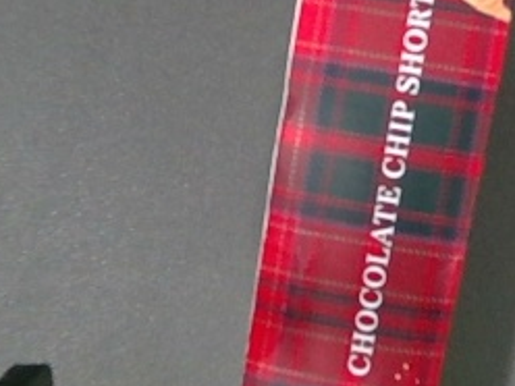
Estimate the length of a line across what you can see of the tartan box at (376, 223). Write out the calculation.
True span ≈ 3.8 cm
Edges: (268, 205), (467, 238)
Span in the image = sqrt((467 - 268)^2 + (238 - 205)^2) = 202 px
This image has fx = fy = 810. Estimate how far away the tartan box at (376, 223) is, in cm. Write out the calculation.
Distance from the camera = focal length * true span / span in the image = 810 * 3.8 / 202 = 15.2 cm
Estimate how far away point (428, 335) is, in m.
0.150
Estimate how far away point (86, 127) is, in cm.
23.2
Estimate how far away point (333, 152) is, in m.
0.149
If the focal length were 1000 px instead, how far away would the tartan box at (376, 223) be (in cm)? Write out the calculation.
Distance from the camera = focal length * true span / span in the image = 1000 * 3.8 / 202 = 18.8 cm
